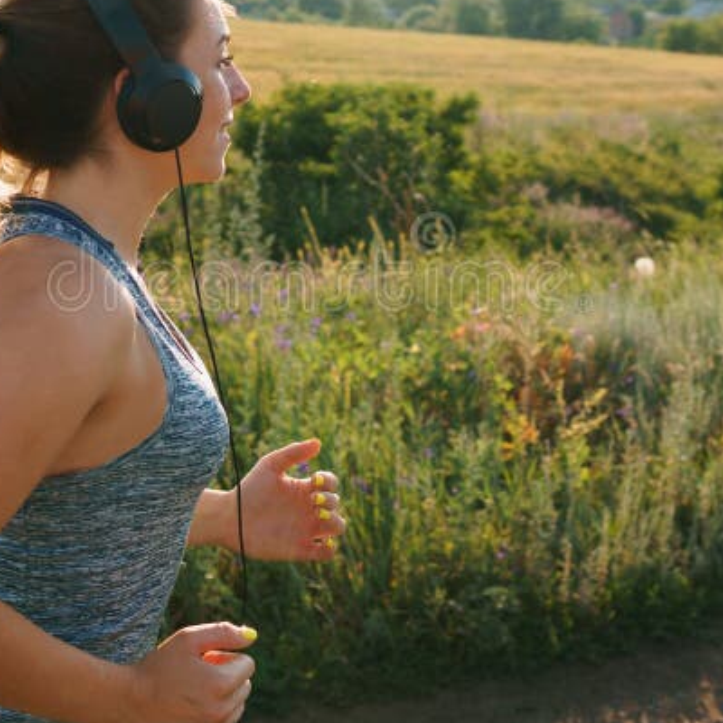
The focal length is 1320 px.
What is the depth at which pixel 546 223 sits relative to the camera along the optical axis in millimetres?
14974

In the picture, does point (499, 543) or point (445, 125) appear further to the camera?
point (445, 125)

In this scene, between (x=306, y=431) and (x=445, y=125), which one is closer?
(x=306, y=431)

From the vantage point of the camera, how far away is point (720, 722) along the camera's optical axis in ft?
15.2

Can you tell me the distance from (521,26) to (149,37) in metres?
74.7

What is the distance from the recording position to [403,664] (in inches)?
185

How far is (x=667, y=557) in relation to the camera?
17.1ft

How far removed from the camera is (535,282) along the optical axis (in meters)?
7.73

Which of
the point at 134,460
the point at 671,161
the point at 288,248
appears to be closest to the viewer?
the point at 134,460

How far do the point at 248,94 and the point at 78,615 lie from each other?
0.81 m

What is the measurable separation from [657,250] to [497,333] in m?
6.92

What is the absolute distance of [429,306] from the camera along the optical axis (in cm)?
708

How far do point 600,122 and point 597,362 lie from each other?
54.6ft

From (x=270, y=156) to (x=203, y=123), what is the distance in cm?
1261

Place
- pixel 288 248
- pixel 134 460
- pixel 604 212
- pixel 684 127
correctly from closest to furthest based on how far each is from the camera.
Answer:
pixel 134 460, pixel 288 248, pixel 604 212, pixel 684 127

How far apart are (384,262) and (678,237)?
7525 mm

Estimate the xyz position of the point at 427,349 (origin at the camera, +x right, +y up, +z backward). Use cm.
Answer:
(31, 6, -624)

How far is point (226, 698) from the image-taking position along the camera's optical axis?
1649 mm

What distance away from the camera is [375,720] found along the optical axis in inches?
177

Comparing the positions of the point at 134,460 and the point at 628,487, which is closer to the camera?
the point at 134,460

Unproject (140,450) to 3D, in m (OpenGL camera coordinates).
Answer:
(-0.28, -0.11, -1.68)

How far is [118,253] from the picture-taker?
1.77m

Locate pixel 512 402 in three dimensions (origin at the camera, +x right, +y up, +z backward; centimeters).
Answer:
(69, -18, -609)
